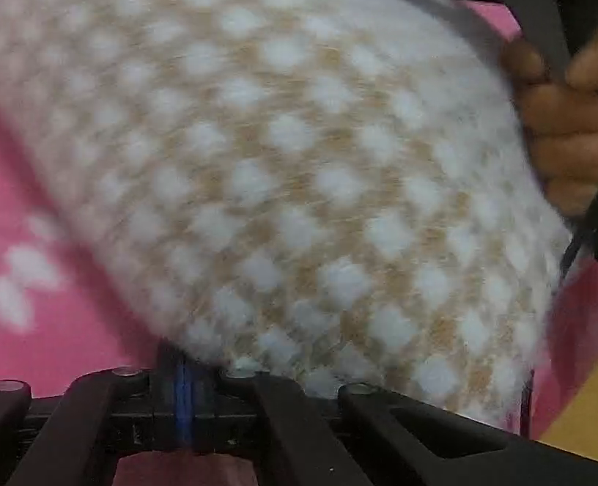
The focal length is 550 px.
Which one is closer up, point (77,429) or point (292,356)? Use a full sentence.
Between point (292,356) and point (77,429), the nearer to the camera turns out to be point (77,429).

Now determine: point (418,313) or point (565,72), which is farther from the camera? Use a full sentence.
Ranking point (418,313) and point (565,72) by depth, the farther comes out as point (565,72).

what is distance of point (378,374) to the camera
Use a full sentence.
From the lens, point (378,374) is about 12.0 cm away.

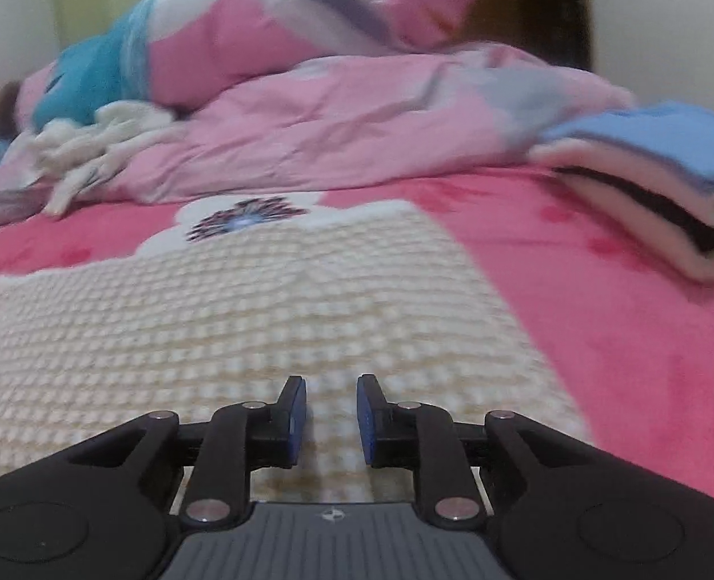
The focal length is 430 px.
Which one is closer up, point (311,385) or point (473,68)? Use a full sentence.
Between point (473,68) and point (311,385), the nearer to the camera turns out to be point (311,385).

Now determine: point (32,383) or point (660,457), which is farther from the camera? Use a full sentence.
Ranking point (32,383) and point (660,457) by depth, the farther comes out as point (32,383).

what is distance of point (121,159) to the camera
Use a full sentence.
From the lens, point (121,159) is about 59.6 cm away.

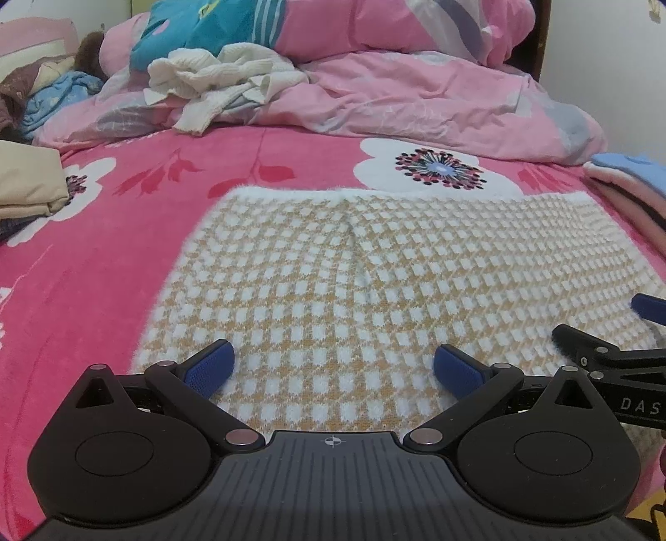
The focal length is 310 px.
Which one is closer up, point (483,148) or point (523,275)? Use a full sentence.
Between point (523,275) and point (483,148), the nearer to the camera turns out to be point (523,275).

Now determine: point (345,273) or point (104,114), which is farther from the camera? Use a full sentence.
Ranking point (345,273) and point (104,114) by depth, the farther comes out as point (104,114).

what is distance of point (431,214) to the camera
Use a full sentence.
From the lens, point (431,214) is about 22.2 cm away.

